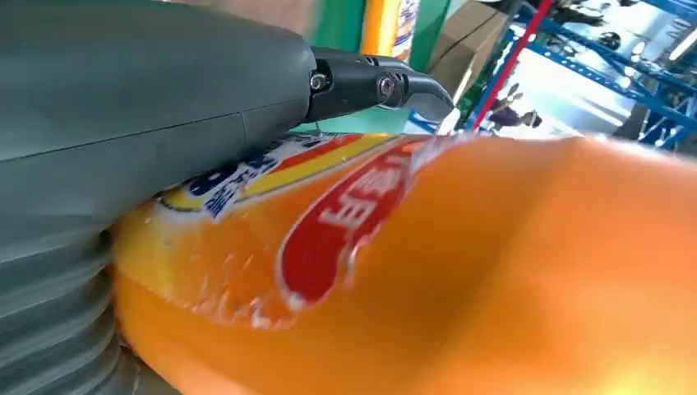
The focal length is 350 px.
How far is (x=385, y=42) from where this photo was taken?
462 millimetres
